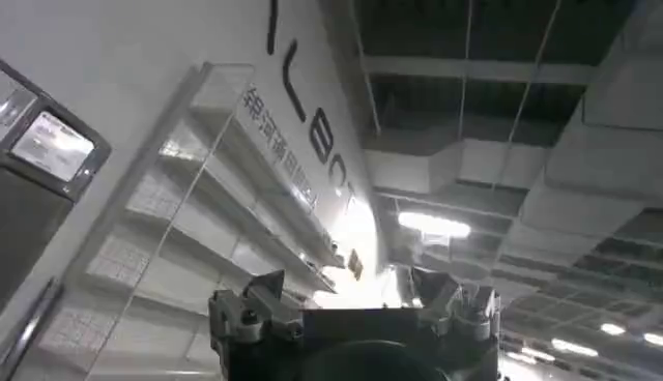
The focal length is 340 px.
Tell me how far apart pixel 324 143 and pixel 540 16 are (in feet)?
9.353

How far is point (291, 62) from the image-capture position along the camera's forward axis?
313.0 centimetres

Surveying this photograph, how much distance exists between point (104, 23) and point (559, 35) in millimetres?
4311

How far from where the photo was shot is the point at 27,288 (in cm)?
144.3

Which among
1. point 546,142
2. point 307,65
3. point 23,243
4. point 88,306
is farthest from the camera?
point 546,142

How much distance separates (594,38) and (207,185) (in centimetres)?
419.5

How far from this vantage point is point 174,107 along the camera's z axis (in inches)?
77.55

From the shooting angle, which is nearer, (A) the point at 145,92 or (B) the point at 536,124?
(A) the point at 145,92

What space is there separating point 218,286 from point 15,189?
2.244 meters

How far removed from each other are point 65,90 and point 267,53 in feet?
5.271

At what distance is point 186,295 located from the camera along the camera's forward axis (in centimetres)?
234.6

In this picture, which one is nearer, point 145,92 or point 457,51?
point 145,92

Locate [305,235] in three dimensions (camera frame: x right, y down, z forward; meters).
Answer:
(-0.355, 0.444, 4.006)

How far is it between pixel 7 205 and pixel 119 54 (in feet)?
4.494

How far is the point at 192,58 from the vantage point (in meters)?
2.027

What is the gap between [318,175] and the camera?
421.9cm

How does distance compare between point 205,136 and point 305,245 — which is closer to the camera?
point 205,136

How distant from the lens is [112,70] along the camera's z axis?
1.595 meters

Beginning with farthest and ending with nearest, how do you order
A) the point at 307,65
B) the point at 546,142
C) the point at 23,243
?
the point at 546,142, the point at 307,65, the point at 23,243

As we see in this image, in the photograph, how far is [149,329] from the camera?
6.989ft

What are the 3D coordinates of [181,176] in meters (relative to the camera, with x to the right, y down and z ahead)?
(-0.876, -0.118, 1.948)

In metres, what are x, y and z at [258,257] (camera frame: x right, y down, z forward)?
(-0.726, 0.564, 3.234)

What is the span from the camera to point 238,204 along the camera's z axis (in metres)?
2.351
